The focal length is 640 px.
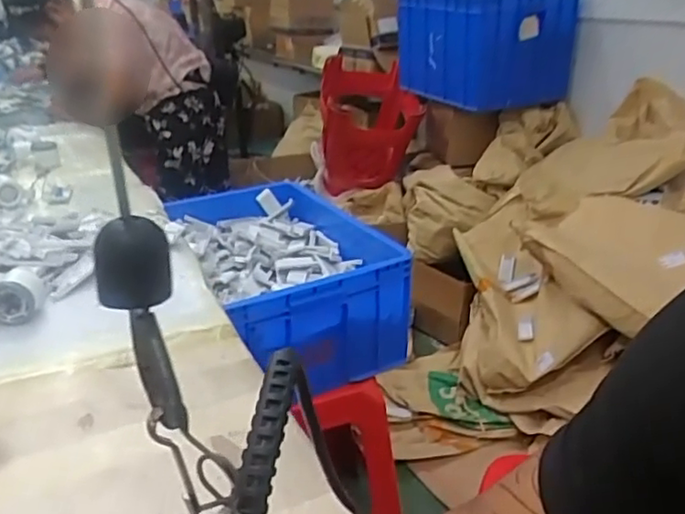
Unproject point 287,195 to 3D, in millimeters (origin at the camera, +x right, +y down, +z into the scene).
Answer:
(-124, -139, 1440)

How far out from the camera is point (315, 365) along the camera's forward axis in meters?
1.074

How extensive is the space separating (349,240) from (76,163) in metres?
0.660

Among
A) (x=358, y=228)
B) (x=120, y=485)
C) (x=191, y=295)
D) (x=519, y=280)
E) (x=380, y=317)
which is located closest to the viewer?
(x=120, y=485)

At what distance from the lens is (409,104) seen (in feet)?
7.760

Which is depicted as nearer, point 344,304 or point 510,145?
point 344,304

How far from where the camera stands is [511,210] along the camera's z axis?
1942 millimetres

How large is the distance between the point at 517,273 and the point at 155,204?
105.6 cm

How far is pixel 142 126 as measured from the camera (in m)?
2.015

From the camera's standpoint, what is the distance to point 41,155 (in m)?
1.402

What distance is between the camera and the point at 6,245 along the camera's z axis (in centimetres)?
91.0

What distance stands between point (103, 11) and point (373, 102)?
1423 millimetres

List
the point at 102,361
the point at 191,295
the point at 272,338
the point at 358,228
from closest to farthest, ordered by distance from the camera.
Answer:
the point at 102,361, the point at 191,295, the point at 272,338, the point at 358,228

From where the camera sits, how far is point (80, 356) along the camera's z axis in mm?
717

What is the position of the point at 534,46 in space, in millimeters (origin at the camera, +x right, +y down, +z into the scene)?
(622, -683, 2069)

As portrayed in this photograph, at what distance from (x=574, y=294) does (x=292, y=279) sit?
2.123ft

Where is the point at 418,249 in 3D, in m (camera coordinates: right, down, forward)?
(0.247, -0.025, 2.075)

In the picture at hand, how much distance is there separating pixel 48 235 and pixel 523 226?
3.521 feet

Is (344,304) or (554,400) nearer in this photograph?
(344,304)

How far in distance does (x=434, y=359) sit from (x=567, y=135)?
2.908ft

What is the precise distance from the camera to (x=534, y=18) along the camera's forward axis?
6.627ft

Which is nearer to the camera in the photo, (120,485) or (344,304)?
(120,485)

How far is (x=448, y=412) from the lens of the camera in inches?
65.93
